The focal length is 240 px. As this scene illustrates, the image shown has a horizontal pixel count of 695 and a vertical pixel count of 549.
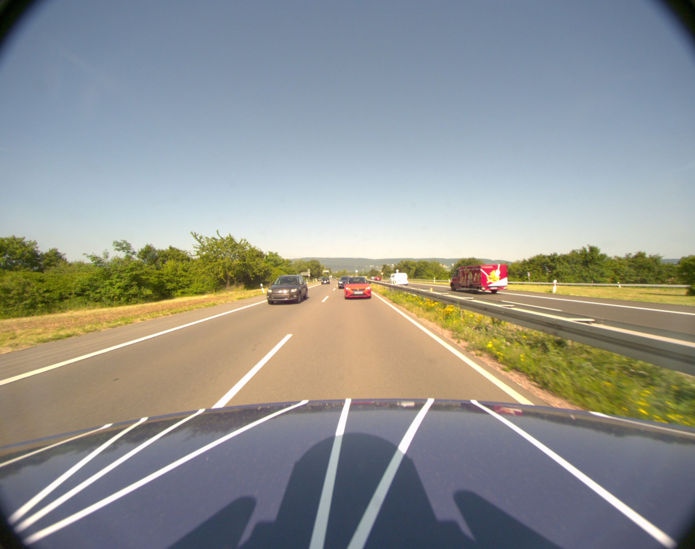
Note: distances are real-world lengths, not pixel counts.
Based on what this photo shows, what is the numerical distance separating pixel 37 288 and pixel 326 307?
2537 cm

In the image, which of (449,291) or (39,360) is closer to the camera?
(39,360)

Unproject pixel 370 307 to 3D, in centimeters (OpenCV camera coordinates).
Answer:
(109, 152, 1222)

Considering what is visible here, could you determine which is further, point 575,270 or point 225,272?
point 575,270

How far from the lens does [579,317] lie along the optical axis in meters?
9.69

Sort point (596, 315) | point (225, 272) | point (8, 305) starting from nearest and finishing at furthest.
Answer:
point (596, 315), point (8, 305), point (225, 272)

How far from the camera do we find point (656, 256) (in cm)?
4704

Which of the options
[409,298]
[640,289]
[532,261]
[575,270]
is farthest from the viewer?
[532,261]

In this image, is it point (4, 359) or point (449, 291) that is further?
point (449, 291)

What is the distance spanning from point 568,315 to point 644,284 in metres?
57.2

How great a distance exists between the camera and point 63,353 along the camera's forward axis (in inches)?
236

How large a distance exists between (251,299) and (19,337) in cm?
1137

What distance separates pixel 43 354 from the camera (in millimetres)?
5975

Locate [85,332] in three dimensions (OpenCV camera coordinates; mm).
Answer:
(-9518, 1983, 8834)

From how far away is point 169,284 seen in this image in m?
32.3

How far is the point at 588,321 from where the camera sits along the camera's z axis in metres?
8.81

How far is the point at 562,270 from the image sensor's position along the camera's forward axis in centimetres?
5345

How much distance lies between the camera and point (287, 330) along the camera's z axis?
7.61 metres

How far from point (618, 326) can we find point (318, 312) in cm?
1060

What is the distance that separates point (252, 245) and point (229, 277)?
19.6 feet

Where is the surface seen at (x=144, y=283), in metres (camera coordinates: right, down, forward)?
(-23.18, 0.74, 27.75)

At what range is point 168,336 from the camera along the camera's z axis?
7312 millimetres

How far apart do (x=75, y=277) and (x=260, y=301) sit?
23.7 meters
